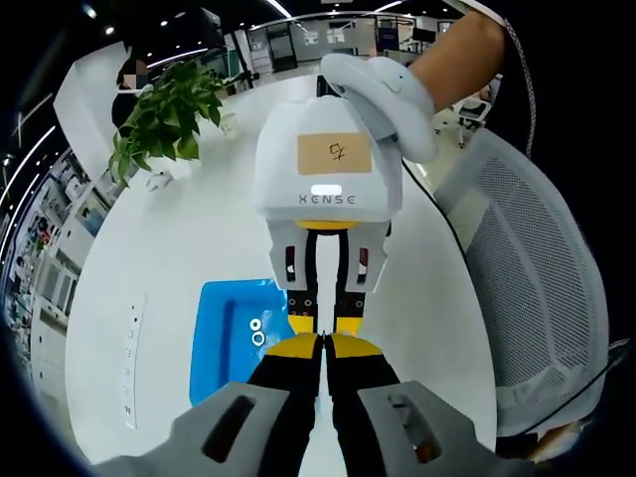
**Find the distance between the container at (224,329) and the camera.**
approximately 9.7 in

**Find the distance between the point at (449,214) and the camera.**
approximately 13.0 in

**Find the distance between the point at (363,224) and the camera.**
approximately 5.4 in

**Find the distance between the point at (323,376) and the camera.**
approximately 8.1 in

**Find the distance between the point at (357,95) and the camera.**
approximately 2.7 in

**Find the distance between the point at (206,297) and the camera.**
approximately 9.2 in

